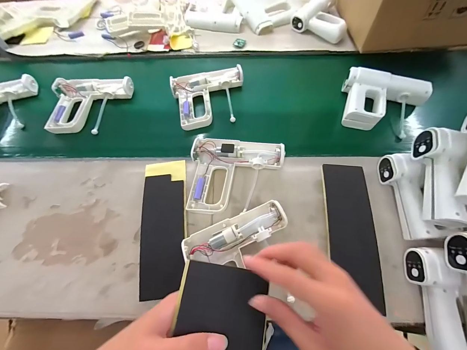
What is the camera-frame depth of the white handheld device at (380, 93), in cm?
56.8
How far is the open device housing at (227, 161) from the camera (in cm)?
48.8
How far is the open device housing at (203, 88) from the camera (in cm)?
62.2
